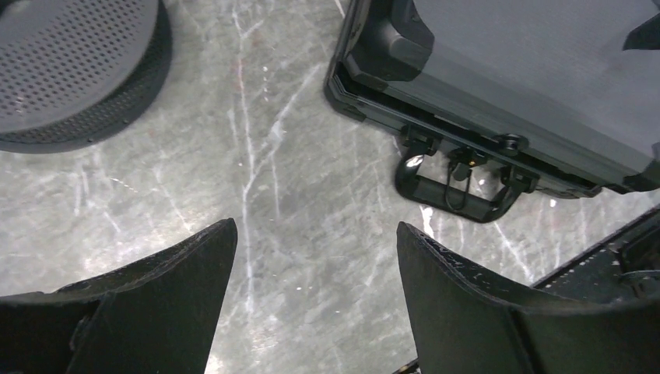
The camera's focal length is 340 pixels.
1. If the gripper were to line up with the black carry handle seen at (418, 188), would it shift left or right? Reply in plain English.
Relative to the end effector, the black carry handle seen at (418, 188) falls on the right.
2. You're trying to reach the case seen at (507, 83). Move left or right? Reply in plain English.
The case seen at (507, 83) is positioned to the gripper's right.
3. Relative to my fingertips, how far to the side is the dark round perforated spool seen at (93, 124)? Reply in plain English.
The arm's lateral step to align the jaws with the dark round perforated spool seen at (93, 124) is 18.5cm to the left.
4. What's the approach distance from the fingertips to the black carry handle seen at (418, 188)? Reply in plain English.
Looking down the gripper's axis, the fingertips are behind the black carry handle seen at (418, 188) by 13.1cm.
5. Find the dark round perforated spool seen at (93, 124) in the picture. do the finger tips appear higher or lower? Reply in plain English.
In the picture, the finger tips appear lower than the dark round perforated spool seen at (93, 124).
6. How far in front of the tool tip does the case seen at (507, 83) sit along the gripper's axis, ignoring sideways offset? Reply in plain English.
The along-axis distance from the fingertips to the case seen at (507, 83) works out to 15.6cm.
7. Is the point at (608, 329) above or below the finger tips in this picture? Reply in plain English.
In the picture, the point at (608, 329) is below the finger tips.
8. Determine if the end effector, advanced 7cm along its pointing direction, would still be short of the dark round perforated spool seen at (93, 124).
Yes
